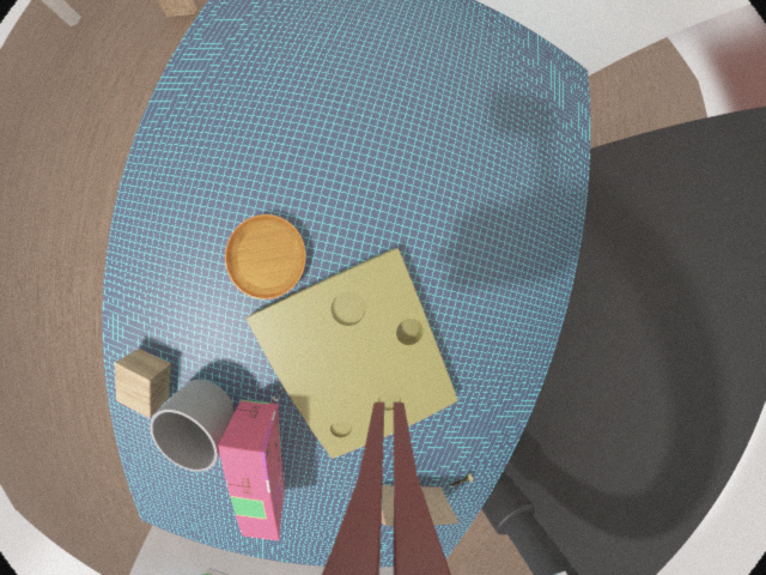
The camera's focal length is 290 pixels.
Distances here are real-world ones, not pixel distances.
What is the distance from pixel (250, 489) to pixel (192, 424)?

12 centimetres

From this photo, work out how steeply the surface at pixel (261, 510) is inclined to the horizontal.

0 deg

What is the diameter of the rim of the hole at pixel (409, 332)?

3 centimetres

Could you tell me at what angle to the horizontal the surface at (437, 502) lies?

90 deg

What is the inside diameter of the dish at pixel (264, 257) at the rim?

8 centimetres

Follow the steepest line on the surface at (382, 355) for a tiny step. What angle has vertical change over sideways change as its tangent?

0 deg

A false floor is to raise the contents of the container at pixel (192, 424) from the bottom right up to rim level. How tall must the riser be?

7 centimetres

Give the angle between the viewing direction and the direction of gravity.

13 deg

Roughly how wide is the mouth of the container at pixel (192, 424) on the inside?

7 centimetres

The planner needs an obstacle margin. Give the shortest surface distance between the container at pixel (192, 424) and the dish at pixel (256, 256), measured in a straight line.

11 centimetres

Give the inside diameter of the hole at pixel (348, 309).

3 centimetres

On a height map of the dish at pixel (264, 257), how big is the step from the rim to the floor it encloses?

1 centimetre

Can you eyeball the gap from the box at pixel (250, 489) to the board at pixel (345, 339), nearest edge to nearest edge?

2 centimetres

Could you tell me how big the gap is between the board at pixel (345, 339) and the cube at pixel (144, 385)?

12 centimetres

